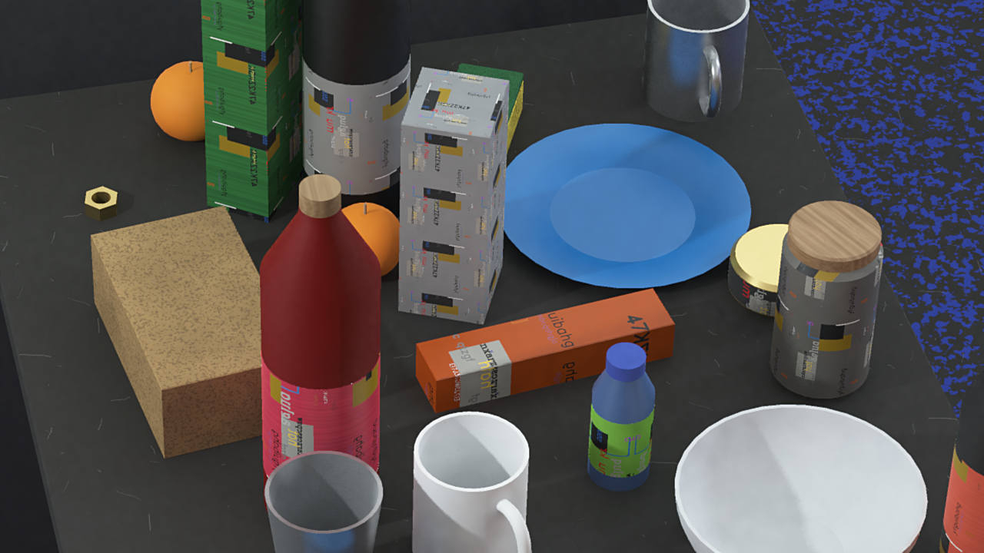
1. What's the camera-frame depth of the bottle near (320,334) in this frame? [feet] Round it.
9 feet.
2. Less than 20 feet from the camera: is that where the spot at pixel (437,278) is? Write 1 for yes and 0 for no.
1
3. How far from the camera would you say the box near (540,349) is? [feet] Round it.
10 feet.
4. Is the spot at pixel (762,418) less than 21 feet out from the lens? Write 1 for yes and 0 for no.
1
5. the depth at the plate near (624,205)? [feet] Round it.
10 feet.
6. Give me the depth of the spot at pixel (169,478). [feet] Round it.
9 feet.
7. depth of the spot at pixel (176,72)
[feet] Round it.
10 feet.
